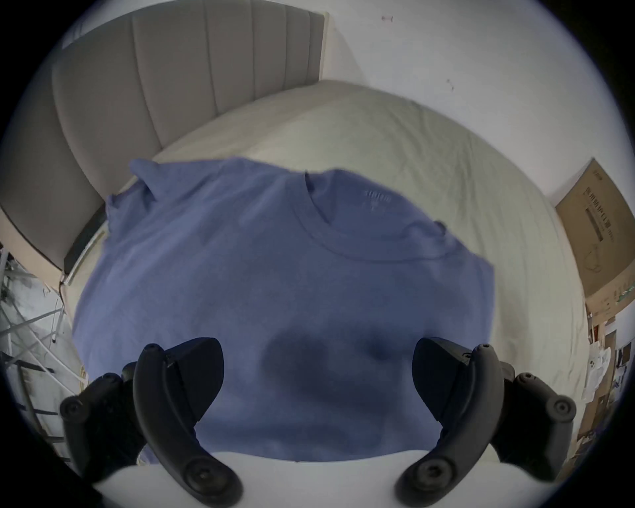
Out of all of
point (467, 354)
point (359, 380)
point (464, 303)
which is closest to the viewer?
point (467, 354)

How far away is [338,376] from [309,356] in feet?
0.09

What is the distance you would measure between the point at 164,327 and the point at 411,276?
223mm

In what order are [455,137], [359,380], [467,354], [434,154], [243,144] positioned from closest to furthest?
[467,354], [359,380], [243,144], [434,154], [455,137]

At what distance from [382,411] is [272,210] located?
0.20 meters

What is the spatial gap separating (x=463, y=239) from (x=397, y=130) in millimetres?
294

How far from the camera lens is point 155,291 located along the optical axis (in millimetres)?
133

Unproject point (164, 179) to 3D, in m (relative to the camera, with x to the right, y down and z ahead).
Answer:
(-0.237, -0.117, 0.211)

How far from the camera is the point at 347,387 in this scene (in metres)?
0.11

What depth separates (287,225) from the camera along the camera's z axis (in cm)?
16.9

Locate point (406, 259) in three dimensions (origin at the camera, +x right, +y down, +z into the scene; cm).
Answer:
(8.2, 0.5, 16.1)

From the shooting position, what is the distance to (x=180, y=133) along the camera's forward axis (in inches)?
10.96

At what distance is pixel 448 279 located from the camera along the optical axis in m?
0.15

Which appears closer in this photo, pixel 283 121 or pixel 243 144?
pixel 243 144

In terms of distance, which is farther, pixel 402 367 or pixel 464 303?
pixel 464 303

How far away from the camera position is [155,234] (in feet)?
0.53

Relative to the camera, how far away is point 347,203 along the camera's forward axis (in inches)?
6.57

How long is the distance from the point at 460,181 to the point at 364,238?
0.885 ft

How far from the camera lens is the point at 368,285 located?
14.9 centimetres

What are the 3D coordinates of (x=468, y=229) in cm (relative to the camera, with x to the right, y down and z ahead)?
(20.5, -3.4, 20.2)

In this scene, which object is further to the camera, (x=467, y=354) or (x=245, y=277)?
(x=245, y=277)

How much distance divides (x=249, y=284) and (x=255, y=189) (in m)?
0.10

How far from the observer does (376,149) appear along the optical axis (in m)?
0.27
